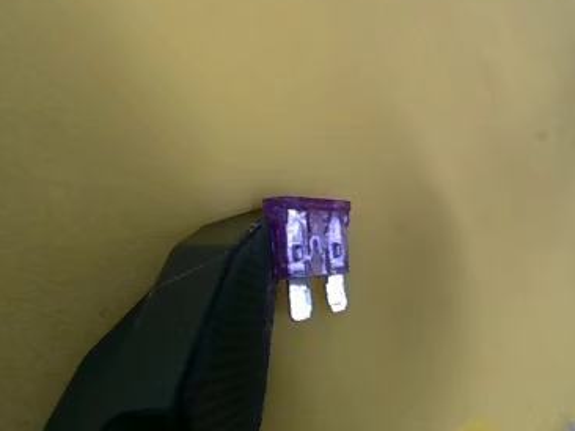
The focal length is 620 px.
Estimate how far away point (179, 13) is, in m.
0.096
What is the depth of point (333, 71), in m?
0.120
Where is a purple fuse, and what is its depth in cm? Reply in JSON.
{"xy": [305, 238], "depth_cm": 9.3}
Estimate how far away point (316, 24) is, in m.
0.120
